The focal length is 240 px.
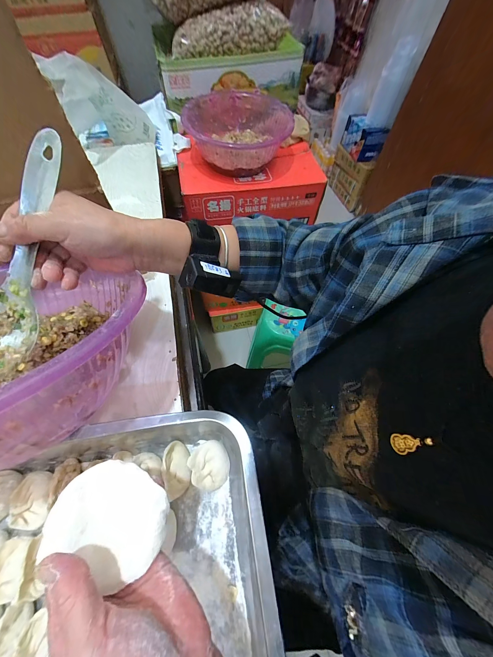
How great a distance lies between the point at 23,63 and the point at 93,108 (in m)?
0.615

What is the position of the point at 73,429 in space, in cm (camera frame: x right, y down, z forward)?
(-17.9, 10.5, 25.0)

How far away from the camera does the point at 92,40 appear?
2.301ft

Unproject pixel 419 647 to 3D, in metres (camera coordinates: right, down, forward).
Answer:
(0.093, 0.171, 0.130)

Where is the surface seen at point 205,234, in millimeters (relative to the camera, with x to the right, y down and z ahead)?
(-47, -106, 273)

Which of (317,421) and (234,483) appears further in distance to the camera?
(234,483)

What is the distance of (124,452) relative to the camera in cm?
29.1

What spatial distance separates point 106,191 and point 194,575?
720mm

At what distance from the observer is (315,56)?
1685mm

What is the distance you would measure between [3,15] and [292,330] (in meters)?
0.742

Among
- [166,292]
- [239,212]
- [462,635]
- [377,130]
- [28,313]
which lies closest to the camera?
[462,635]

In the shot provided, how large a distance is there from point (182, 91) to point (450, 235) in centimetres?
93.7

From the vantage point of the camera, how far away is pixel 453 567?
4.73 inches

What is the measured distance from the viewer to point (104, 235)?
8.55 inches

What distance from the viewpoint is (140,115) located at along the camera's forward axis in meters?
0.715

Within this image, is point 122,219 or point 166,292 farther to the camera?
point 166,292

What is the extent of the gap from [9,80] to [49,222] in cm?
13.9

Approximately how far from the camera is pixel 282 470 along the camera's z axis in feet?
1.111

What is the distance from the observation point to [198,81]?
0.726 m

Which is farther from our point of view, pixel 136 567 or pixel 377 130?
pixel 377 130

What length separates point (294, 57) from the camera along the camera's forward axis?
70.3 cm

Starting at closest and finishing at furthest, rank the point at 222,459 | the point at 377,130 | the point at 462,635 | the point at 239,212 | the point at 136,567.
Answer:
1. the point at 462,635
2. the point at 136,567
3. the point at 222,459
4. the point at 239,212
5. the point at 377,130

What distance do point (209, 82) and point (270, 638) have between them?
1132mm
